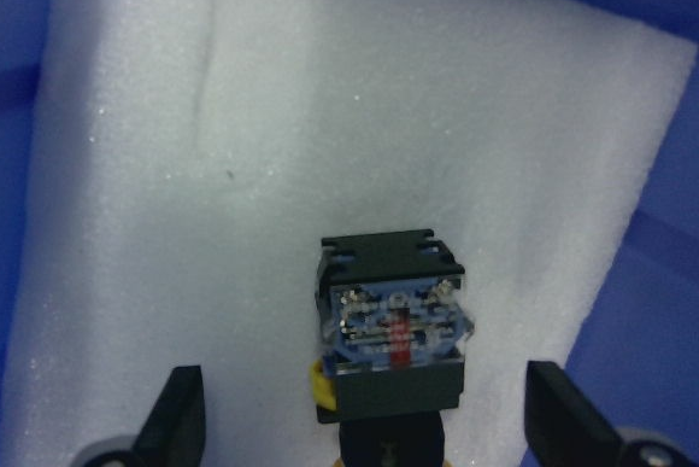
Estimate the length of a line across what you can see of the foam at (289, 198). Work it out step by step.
Actual size ~ 19.2 cm
Endpoints: (31, 169), (619, 236)
Apparent size = sqrt((619 - 31)**2 + (236 - 169)**2) = 592 px
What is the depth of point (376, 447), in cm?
16.4
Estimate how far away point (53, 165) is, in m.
0.16
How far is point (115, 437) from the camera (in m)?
0.18
